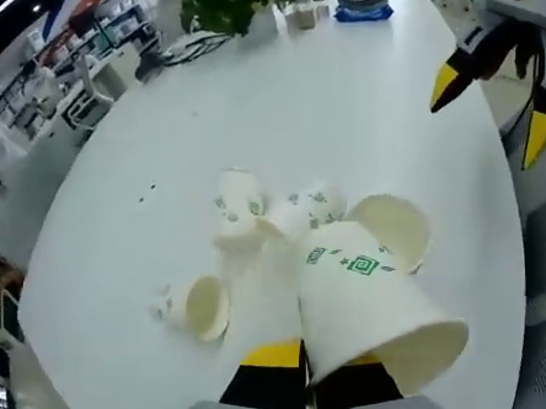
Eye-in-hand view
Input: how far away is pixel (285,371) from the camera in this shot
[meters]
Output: 0.076
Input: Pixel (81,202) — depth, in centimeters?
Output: 56.8
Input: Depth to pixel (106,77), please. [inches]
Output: 88.4
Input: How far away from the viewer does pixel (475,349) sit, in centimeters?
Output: 17.6
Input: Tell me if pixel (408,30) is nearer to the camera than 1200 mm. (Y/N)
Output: Y
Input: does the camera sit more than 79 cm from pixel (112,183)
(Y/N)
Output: N
